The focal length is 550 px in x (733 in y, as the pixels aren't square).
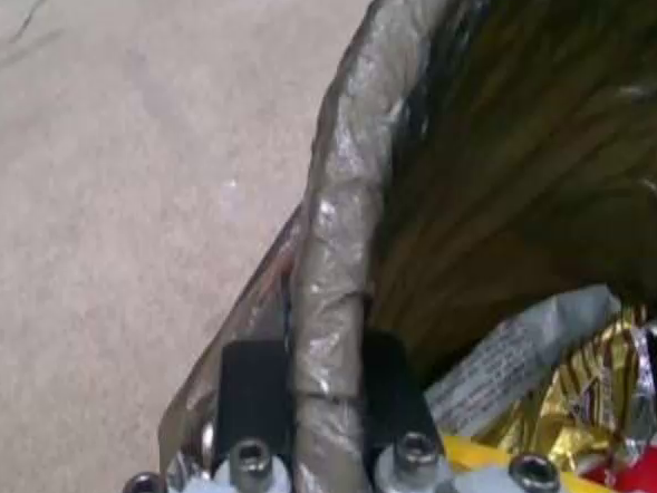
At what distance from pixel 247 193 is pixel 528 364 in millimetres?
628

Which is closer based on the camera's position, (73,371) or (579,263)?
(579,263)

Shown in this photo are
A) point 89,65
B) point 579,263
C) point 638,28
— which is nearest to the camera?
point 638,28

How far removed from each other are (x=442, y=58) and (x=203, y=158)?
79.0 cm

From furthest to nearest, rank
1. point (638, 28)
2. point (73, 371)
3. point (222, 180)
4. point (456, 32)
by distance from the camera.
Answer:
point (222, 180), point (73, 371), point (638, 28), point (456, 32)

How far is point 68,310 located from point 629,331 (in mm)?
672

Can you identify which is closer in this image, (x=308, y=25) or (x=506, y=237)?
(x=506, y=237)

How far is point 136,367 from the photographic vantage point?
654 millimetres

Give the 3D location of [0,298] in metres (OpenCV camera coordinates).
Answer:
(-0.475, 0.054, 0.731)

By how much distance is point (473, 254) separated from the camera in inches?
9.11

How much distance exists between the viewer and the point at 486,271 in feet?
0.79

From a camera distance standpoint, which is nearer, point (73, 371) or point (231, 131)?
point (73, 371)

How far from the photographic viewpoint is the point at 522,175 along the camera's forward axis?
0.21 metres

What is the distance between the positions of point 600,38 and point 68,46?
47.42 inches

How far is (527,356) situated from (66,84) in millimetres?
1058

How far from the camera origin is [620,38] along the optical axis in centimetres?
18.8

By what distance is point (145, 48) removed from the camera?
1.12 meters

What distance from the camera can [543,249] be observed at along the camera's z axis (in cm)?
24.8

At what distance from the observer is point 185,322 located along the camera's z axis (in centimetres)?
69.2

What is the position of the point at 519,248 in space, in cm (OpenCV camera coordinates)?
(7.8, 0.1, 24.2)

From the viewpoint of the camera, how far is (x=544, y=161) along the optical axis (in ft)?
0.70

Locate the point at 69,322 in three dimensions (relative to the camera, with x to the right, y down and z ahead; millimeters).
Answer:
(-353, 77, 701)

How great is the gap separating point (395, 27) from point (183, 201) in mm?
746
